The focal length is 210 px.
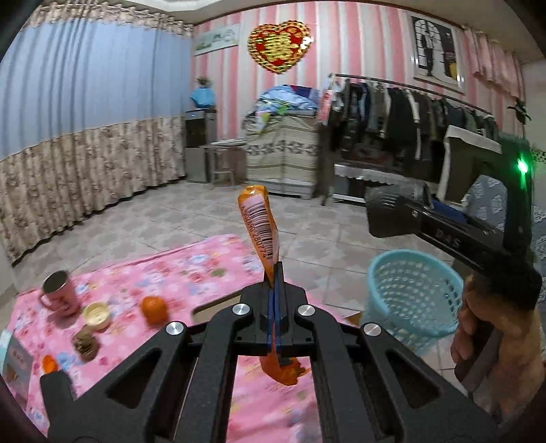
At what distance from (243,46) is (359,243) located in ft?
8.933

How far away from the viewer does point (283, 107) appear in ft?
6.097

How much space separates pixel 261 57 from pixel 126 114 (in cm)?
177.9

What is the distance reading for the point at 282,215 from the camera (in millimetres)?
1817

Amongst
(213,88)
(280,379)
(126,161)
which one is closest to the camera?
(280,379)

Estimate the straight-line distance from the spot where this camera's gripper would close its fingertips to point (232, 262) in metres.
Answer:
0.317

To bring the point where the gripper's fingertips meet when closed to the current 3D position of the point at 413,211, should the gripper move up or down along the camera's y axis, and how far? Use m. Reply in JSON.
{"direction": "up", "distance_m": 0.040}

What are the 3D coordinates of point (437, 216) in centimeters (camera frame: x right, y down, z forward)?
(12.0, 0.0, 11.9)

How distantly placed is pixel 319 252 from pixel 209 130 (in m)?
2.159

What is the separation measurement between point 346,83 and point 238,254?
1.916 metres

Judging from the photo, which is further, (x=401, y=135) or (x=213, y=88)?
(x=213, y=88)

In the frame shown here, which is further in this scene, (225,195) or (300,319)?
(225,195)

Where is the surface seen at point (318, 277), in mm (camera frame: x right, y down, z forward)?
(245, 324, 1084)

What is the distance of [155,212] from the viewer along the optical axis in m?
1.832

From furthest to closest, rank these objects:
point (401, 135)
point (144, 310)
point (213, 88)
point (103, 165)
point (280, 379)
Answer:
point (213, 88) → point (103, 165) → point (401, 135) → point (144, 310) → point (280, 379)

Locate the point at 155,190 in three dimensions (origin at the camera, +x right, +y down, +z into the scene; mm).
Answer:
(-1542, -347, 2462)

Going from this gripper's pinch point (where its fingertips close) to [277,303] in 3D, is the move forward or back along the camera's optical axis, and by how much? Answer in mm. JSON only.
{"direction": "back", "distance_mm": 45}

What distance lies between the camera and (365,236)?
148.2 centimetres

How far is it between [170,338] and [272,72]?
276.6 centimetres

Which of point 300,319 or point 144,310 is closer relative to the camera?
point 300,319

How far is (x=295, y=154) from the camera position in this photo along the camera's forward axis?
78.83 inches

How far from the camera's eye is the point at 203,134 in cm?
251.3

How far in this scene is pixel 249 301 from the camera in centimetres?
8.9

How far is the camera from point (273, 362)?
9.7 centimetres

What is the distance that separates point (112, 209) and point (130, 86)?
4.809 ft

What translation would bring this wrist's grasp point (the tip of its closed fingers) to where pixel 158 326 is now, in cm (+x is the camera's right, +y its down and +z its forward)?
(-17.9, 13.7, 13.2)

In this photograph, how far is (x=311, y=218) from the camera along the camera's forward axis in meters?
1.745
